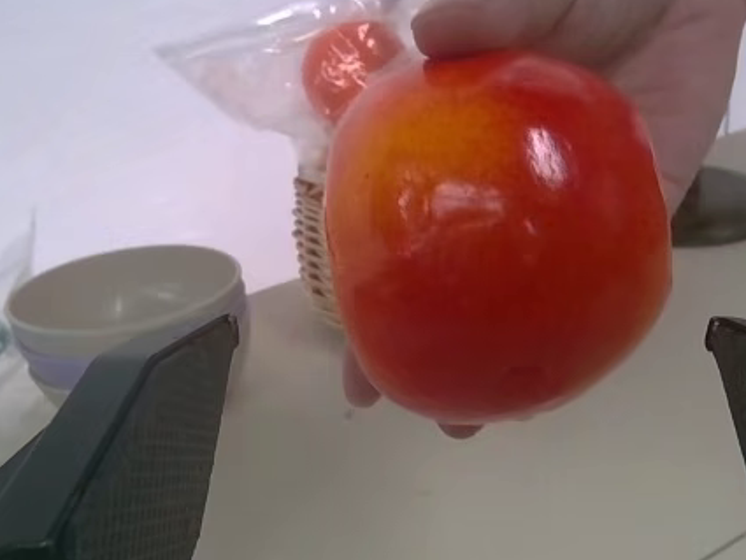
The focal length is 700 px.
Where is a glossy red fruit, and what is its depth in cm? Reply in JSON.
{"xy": [495, 234], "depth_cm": 10.2}
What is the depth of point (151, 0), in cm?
53.4
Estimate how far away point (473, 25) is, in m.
0.122
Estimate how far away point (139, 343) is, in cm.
8.5
